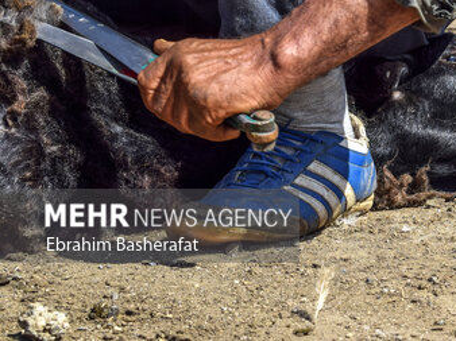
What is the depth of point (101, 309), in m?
1.93
